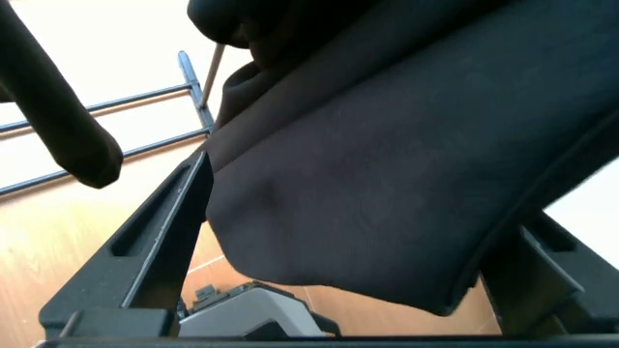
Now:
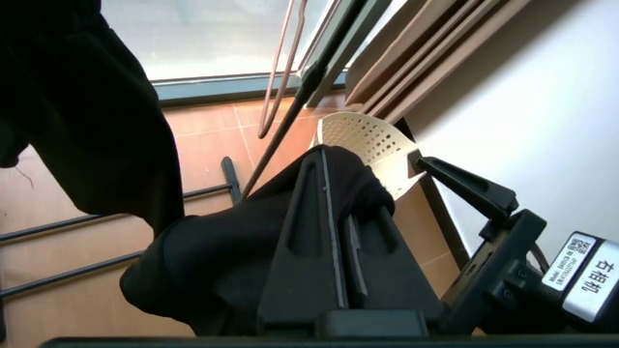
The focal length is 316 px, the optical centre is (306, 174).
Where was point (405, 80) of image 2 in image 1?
out of view
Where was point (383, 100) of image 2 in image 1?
out of view
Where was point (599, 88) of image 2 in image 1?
out of view
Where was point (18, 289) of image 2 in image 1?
out of view
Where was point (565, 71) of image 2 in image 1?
out of view
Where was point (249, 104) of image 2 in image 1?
out of view
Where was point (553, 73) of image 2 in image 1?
out of view
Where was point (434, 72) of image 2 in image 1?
out of view
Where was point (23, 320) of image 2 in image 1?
out of view
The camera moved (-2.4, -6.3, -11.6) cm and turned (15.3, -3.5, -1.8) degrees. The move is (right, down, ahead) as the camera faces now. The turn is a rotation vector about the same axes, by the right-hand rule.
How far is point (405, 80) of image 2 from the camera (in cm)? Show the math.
In image 1: out of view, so can't triangulate
Depth by eye: about 130.3 cm
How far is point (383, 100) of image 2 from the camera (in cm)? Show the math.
In image 1: out of view, so can't triangulate
Depth by eye: about 145.2 cm
